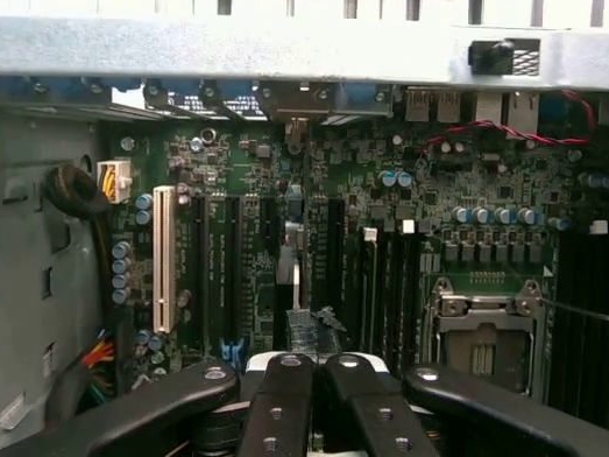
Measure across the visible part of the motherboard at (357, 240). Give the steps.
True size ≈ 27.2 cm
Endpoints: (113, 233), (558, 246)
Size in pixels = √((558 − 113)² + (246 − 233)²) = 445 px
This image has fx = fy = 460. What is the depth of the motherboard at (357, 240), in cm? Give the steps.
Distance = focal length × true size / size in pixels = 460 × 27.2 / 445 = 28.1 cm
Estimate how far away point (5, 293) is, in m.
0.186
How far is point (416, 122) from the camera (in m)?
0.272
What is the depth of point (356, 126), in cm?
27.4
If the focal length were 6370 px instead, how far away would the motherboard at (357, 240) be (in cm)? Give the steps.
Distance = focal length × true size / size in pixels = 6370 × 27.2 / 445 = 389.4 cm
